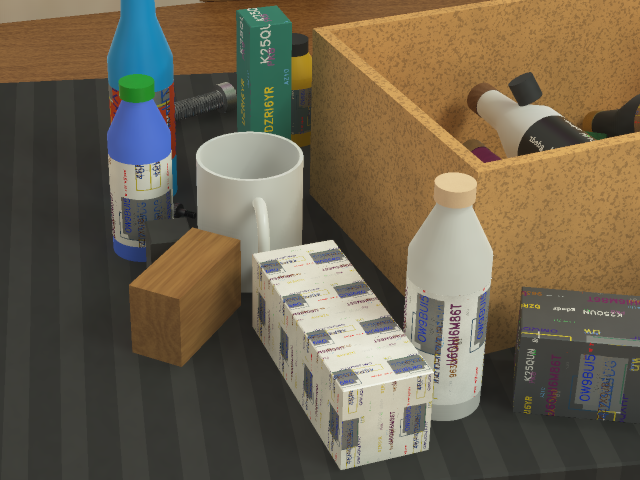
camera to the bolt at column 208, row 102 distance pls about 155 cm
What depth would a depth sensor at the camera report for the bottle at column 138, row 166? about 126 cm
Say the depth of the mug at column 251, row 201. about 122 cm
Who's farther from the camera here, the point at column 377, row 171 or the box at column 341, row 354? the point at column 377, row 171
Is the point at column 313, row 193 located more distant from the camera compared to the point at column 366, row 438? yes
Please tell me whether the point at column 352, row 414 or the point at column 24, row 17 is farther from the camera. the point at column 24, row 17
